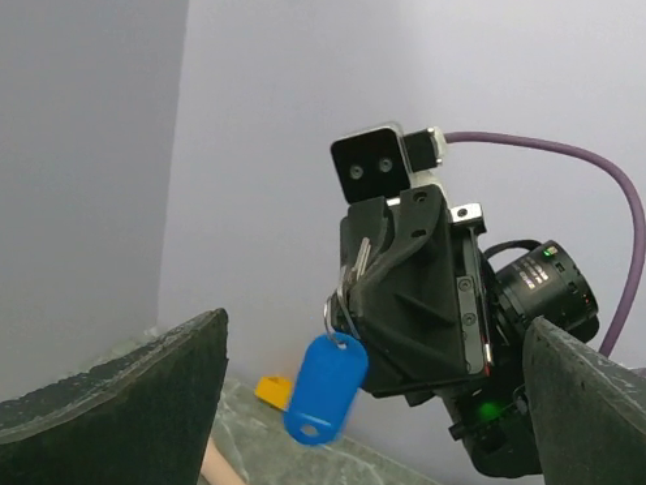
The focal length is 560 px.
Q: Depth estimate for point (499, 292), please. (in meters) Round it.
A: Point (499, 292) sits about 0.34m away.
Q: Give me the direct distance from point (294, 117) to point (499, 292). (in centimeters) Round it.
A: It's about 58cm.
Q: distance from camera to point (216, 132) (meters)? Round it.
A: The depth is 0.92m.
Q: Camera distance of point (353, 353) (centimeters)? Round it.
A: It's 19cm away.
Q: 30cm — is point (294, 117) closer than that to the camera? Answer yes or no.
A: no
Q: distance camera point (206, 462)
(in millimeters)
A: About 777mm.
